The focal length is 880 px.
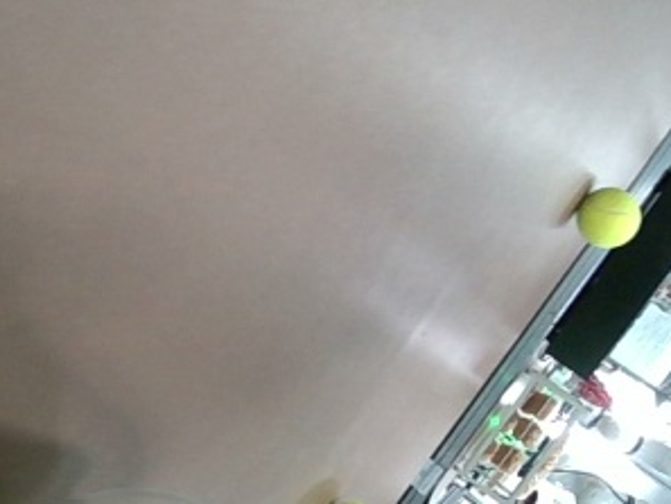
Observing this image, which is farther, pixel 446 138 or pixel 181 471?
pixel 446 138

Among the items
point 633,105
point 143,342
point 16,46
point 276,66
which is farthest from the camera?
point 633,105

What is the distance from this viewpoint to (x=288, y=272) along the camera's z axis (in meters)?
0.342

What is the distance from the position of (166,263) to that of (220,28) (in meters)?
0.074

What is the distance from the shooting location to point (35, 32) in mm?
155

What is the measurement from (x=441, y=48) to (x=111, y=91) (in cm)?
17.8

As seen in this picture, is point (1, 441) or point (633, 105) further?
point (633, 105)

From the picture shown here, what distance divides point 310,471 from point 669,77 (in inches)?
24.24

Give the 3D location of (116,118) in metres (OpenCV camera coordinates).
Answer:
(-0.048, -0.029, 0.190)

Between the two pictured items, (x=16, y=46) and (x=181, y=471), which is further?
(x=181, y=471)

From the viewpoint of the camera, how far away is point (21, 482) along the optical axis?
253mm

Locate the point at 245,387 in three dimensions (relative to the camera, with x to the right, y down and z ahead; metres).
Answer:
(-0.040, 0.060, 0.383)

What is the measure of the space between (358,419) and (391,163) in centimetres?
33.5

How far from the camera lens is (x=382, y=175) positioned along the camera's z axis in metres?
0.369

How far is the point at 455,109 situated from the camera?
0.400 m

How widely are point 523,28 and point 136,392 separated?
0.244 m

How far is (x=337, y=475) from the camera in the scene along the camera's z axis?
760 mm

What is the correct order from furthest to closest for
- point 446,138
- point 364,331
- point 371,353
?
point 371,353 → point 364,331 → point 446,138

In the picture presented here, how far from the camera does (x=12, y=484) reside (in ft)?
0.819

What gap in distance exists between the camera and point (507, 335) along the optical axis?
123.9cm

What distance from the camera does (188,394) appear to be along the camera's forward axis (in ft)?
1.077

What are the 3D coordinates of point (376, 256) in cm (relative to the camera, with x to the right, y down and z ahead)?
(1.9, 0.3, 43.4)

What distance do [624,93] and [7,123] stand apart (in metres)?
0.704
